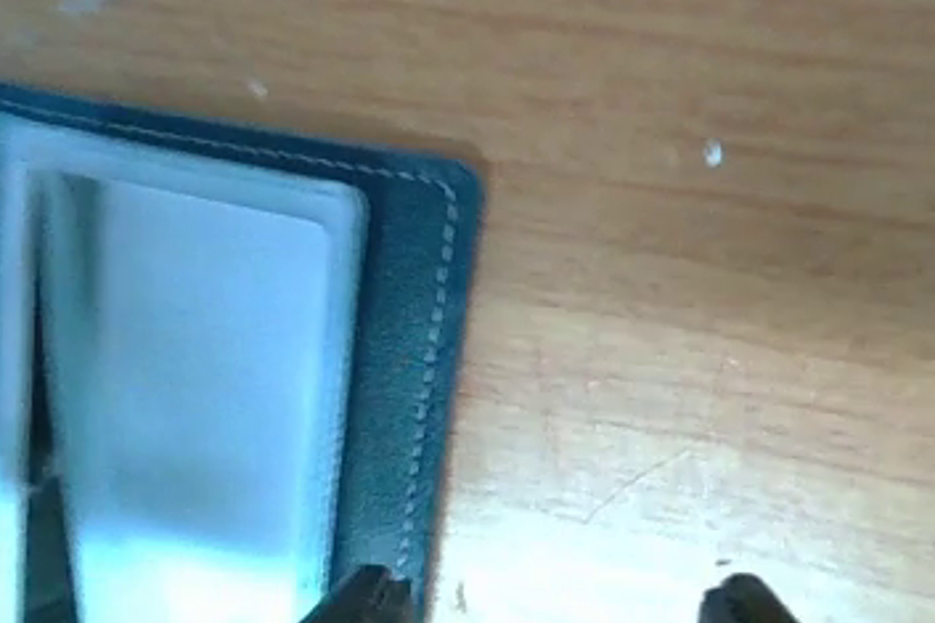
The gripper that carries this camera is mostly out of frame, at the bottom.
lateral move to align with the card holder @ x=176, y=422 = Left 5.7 cm.
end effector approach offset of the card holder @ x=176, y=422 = 5.2 cm.
